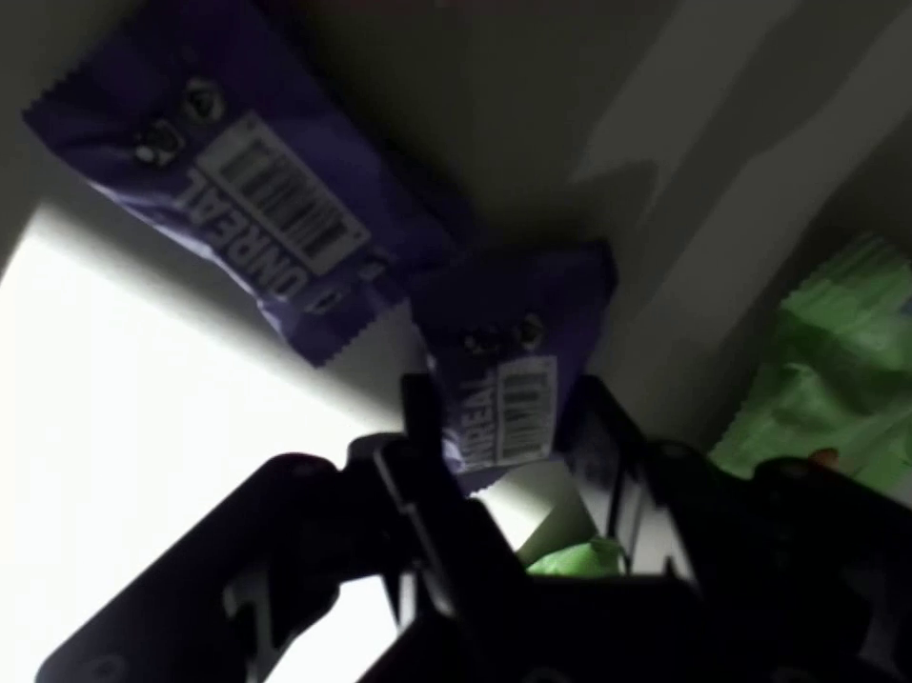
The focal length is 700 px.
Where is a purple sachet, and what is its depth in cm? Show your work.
Pixel: (194, 122)
Edges: (176, 239), (331, 103)
Size in the image = sqrt((331 - 176)**2 + (239 - 103)**2) = 206 px
Physical size ~ 3.6 cm
Depth = focal length * physical size / size in the image = 700 * 3.6 / 206 = 12.2 cm
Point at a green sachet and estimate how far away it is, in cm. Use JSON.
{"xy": [863, 387], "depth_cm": 16.9}
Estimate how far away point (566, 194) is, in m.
0.151
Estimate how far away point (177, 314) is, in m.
0.149
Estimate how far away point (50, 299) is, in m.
0.142
